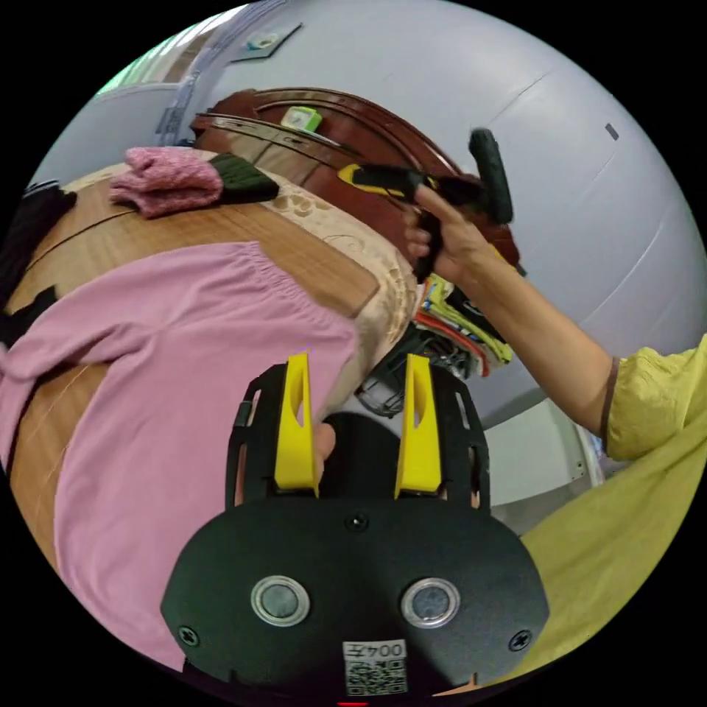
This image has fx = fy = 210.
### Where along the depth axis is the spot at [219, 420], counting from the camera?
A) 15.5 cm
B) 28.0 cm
B

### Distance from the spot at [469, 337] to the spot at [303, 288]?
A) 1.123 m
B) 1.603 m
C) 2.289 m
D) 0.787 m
D

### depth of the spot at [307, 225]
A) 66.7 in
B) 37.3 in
B

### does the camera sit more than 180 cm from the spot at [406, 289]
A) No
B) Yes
A

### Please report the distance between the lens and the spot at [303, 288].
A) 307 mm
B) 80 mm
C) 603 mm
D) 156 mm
C

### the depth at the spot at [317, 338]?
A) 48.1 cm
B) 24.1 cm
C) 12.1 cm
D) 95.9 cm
A

